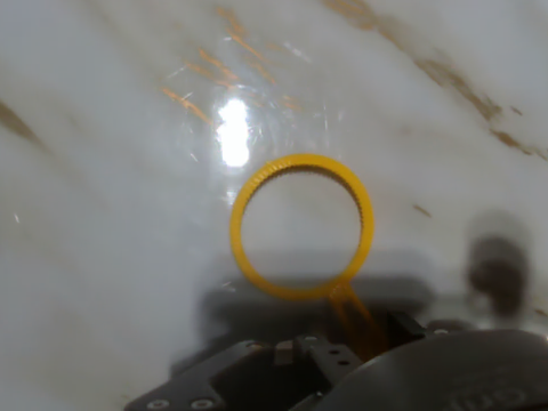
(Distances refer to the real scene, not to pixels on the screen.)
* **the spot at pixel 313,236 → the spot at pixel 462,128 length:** 7.8 cm
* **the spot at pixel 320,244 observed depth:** 21.5 cm
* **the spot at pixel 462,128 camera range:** 22.0 cm
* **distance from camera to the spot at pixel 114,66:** 21.0 cm
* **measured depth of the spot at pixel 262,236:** 21.3 cm
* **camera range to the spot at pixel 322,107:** 21.6 cm
